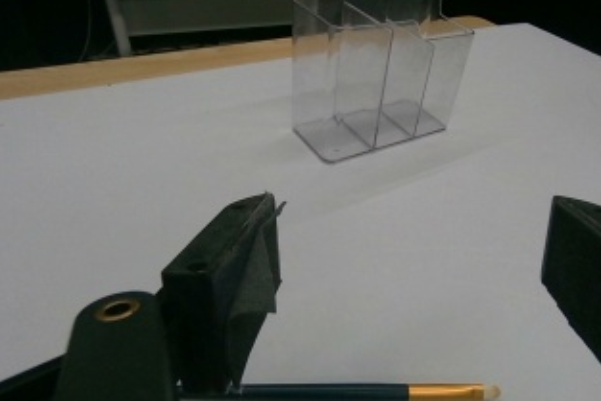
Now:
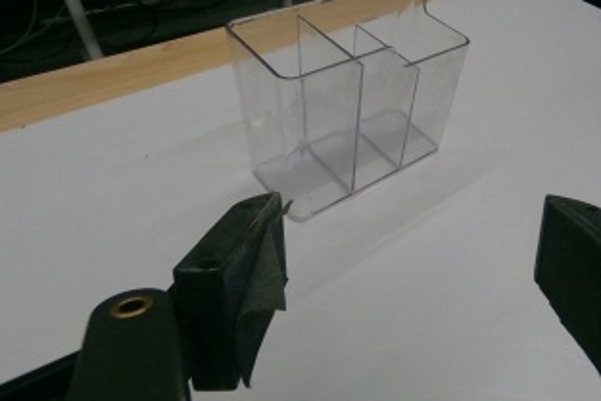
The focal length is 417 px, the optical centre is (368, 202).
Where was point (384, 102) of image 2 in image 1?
[405, 68]
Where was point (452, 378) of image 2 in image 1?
[449, 274]
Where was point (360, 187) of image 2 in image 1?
[379, 145]
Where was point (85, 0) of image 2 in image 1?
[132, 40]
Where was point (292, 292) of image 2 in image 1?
[321, 207]
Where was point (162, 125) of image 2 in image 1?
[218, 94]
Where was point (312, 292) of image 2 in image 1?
[337, 209]
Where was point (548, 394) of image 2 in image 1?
[528, 293]
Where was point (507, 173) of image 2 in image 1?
[502, 150]
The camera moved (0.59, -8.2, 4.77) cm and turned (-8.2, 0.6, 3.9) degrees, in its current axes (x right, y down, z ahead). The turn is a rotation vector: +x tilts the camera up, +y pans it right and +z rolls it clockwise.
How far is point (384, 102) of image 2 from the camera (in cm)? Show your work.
In image 1: (405, 68)
Lens distortion: small
Corrected for the turn = (405, 68) rotated by (8.2, -0.6, -3.9) degrees = (391, -4)
Parallax in y = -4 - 102 = -106 px
Pixels from centre = -4 - 202 = -206 px
Depth = (focal length * move down - pixels from centre * move ahead) / parallax = (417 * (-8.2) - (-206) * 4.77) / (-106) = (-3419.4 - (-982.62)) / (-106) = -2436.78 / (-106) = 23.0 cm
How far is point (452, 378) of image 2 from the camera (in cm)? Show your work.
In image 1: (449, 274)
Lens distortion: small
Corrected for the turn = (449, 274) rotated by (8.2, -0.6, -3.9) degrees = (446, 208)
Parallax in y = 208 - 378 = -170 px
Pixels from centre = 208 - 202 = 6 px
Depth = (focal length * move down - pixels from centre * move ahead) / parallax = (417 * (-8.2) - 6 * 4.77) / (-170) = (-3419.4 - 28.62) / (-170) = -3448.02 / (-170) = 20.3 cm
